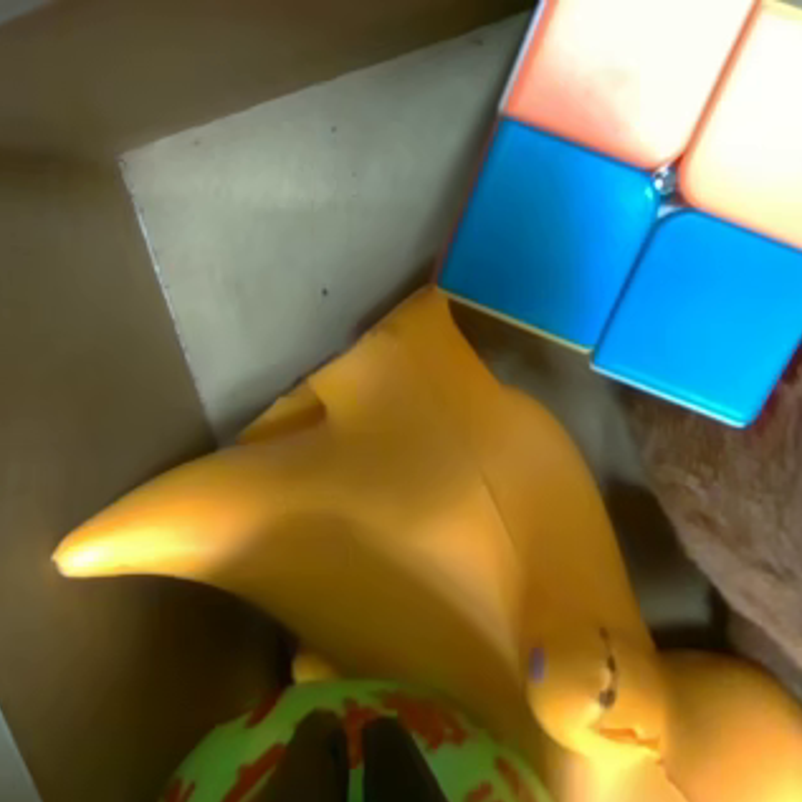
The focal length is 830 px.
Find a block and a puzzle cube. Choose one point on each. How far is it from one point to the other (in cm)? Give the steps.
Block: at (724, 294), depth ≈ 10.9 cm
Puzzle cube: at (724, 102), depth ≈ 10.4 cm
Offset across the image ≈ 2.4 cm
Depth offset = 10.9 - 10.4 = 0.5 cm
Straight-line distance = √(offset across the image² + depth offset²) = √(2.4² + 0.5²) = 2.5 cm
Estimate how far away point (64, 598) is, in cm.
11.8
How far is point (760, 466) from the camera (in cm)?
11.2
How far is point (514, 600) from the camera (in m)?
0.117
